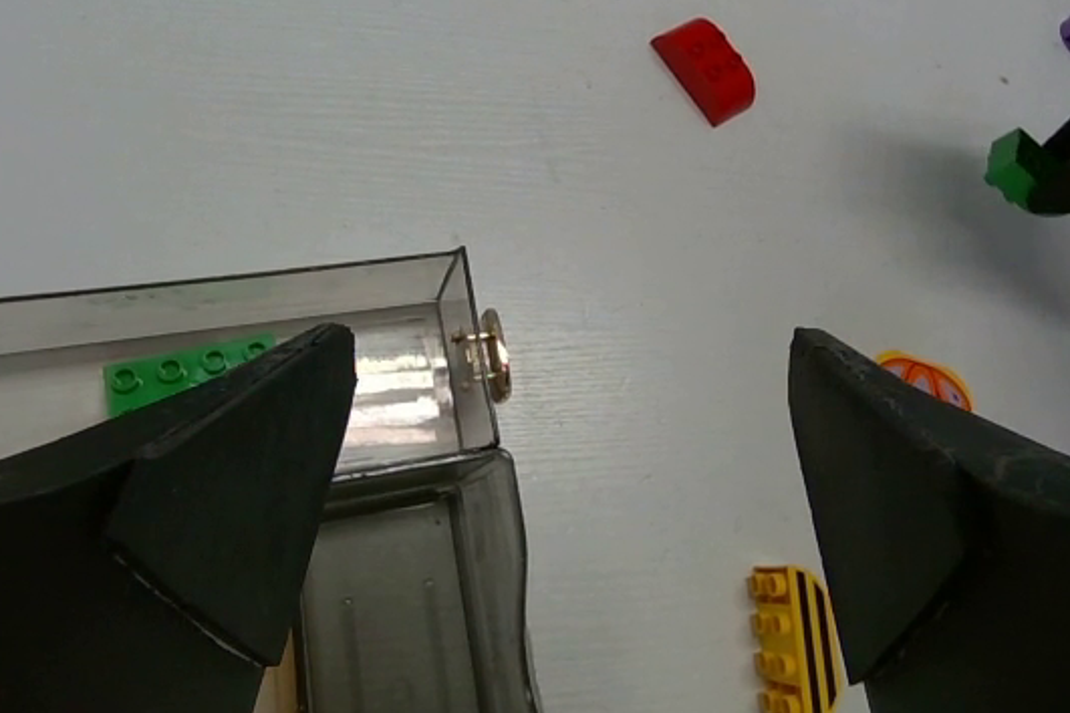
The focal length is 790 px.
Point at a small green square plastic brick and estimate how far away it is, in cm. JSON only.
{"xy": [1020, 164], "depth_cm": 43.9}
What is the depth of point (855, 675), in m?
0.110
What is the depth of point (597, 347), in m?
0.385
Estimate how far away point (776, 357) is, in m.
0.414
